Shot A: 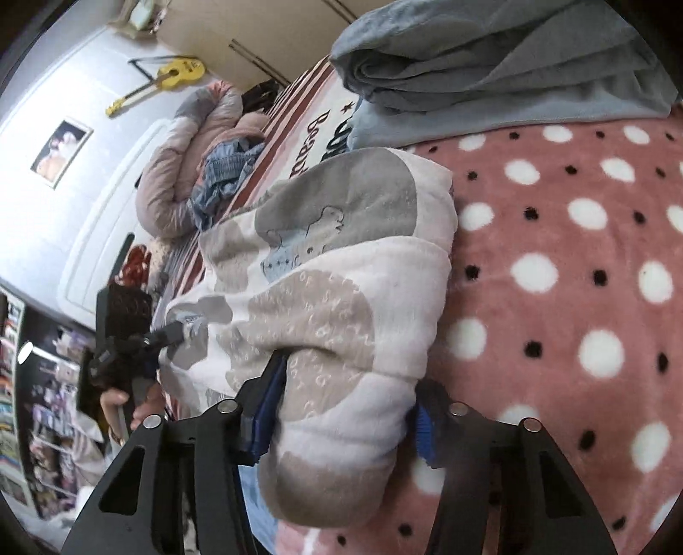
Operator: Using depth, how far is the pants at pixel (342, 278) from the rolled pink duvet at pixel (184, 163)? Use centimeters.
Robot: 92.2 centimeters
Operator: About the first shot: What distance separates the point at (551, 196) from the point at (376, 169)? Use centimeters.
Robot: 8.3 centimeters
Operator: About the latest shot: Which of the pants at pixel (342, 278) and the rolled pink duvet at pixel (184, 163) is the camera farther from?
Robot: the rolled pink duvet
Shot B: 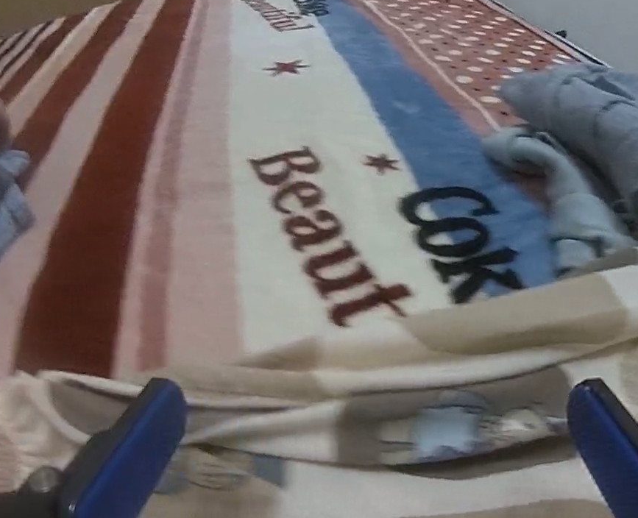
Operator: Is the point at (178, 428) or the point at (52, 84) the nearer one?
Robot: the point at (178, 428)
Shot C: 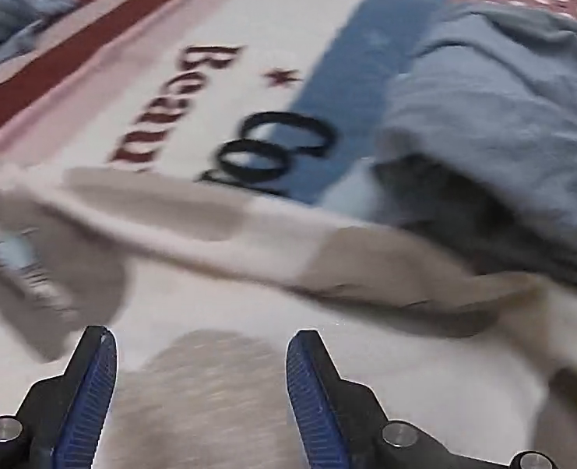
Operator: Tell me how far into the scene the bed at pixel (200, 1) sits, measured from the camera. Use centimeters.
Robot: 46.1 centimeters
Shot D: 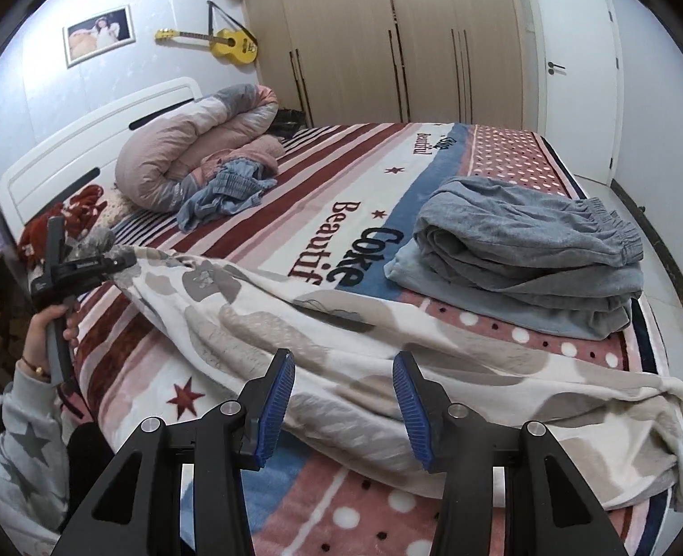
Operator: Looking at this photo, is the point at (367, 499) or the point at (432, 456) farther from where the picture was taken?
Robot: the point at (367, 499)
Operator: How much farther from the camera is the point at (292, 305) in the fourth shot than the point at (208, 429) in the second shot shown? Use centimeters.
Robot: 8.2 centimeters
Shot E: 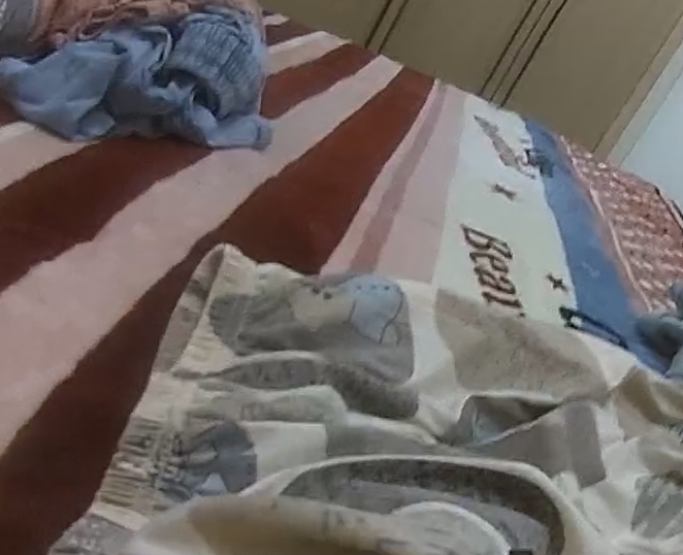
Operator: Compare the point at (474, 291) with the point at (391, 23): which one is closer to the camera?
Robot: the point at (474, 291)
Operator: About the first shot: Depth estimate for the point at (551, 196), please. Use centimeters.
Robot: 8.4 centimeters
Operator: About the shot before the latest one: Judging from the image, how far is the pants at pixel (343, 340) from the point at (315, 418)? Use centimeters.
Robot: 6.1 centimeters
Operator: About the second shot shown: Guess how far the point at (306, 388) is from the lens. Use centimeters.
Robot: 16.8 centimeters
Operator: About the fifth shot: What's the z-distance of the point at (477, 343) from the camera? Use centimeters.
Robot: 33.9 centimeters
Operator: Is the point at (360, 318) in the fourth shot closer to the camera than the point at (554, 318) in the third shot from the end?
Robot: no
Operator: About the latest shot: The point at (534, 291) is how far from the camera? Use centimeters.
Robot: 52.7 centimeters
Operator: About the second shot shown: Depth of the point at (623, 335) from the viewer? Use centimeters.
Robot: 17.9 centimeters
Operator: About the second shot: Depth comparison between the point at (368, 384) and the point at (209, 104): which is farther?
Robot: the point at (209, 104)
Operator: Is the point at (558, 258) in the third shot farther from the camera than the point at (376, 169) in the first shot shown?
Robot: yes
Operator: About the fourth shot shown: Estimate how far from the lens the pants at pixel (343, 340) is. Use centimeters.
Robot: 20.1 centimeters
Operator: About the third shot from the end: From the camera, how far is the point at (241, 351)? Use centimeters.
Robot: 17.7 centimeters
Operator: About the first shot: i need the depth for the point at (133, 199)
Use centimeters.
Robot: 119.5 centimeters
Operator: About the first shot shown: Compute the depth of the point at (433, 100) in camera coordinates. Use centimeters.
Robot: 13.0 centimeters
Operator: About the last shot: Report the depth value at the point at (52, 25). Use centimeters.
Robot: 62.0 centimeters
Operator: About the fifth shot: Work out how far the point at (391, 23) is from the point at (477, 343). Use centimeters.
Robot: 191.9 centimeters
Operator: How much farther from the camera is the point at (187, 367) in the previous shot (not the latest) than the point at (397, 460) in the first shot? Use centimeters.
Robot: 17.9 centimeters
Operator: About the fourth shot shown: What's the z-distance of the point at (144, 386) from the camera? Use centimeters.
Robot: 25.8 centimeters
